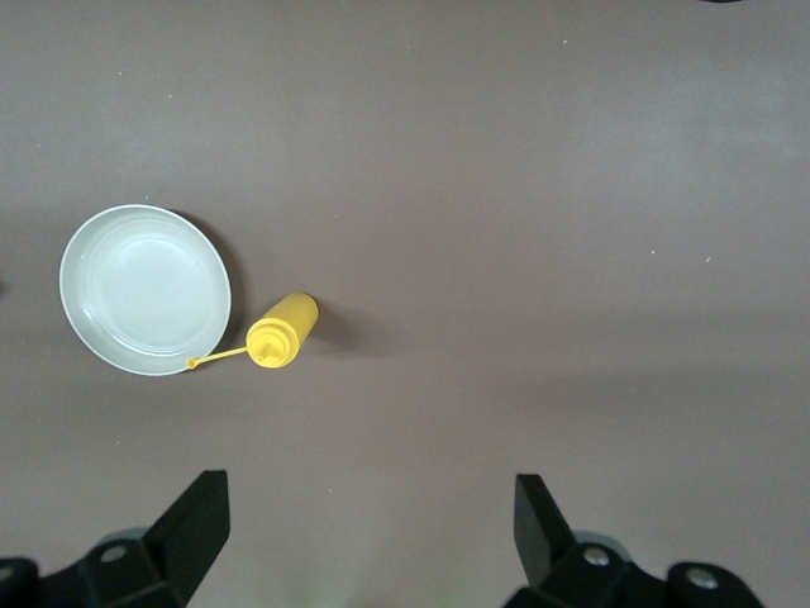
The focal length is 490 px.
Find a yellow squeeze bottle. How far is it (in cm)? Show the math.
Position in the image: (276, 336)
Endpoints: (248, 330), (273, 368)
Size in pixels = √((273 - 248)² + (368 - 330)²) = 45 px
True size ≈ 4.1 cm
Distance = focal length · true size / size in pixels = 490 · 4.1 / 45 = 44.6 cm
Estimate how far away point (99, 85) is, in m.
0.54
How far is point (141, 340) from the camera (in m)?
0.59
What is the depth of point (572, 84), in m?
0.52
